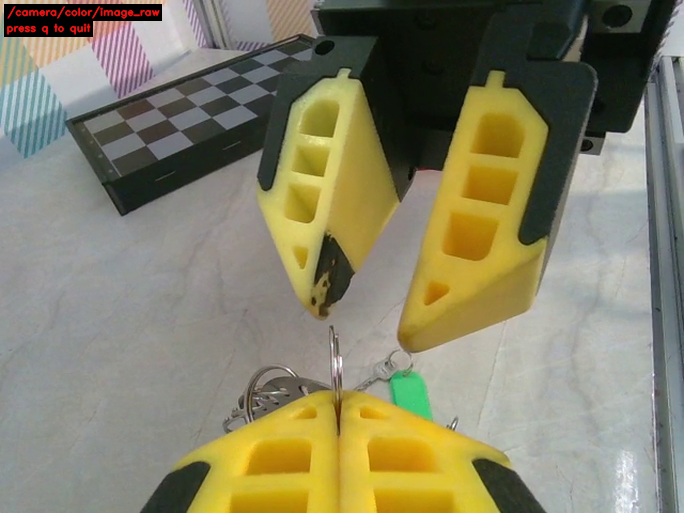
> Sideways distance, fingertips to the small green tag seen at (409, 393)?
1.9 in right
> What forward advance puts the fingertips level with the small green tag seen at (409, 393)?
5.3 in
